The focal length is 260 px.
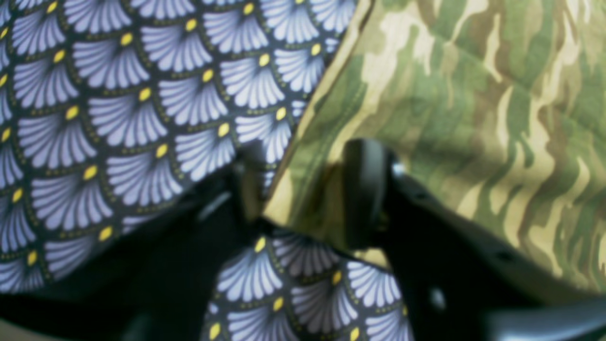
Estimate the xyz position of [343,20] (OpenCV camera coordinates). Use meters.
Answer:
(0.019, -0.081, 0.136)

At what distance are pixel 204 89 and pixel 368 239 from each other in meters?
0.10

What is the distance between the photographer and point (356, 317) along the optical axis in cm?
12.0

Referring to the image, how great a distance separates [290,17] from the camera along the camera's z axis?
131mm

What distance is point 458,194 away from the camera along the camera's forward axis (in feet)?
0.44

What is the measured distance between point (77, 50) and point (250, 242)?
4.42 inches

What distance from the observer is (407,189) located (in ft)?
0.28

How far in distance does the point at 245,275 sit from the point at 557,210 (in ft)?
0.56

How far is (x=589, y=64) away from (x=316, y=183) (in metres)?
0.20

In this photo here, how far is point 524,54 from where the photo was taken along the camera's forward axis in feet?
0.50

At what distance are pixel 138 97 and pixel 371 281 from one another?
0.14m

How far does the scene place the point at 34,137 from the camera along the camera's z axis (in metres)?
0.10

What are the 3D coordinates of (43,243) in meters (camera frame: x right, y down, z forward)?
(-0.104, 0.028, 0.100)

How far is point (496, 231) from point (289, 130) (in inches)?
4.73

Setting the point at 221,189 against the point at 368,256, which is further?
the point at 368,256

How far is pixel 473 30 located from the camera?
0.15 metres

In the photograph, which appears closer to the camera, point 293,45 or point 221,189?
point 221,189

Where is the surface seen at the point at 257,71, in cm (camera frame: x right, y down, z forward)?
(-2.4, -4.9, 12.4)

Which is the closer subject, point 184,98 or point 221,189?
point 221,189

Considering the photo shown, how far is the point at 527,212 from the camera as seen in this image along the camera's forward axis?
0.458 feet

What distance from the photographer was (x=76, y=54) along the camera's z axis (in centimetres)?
11.0
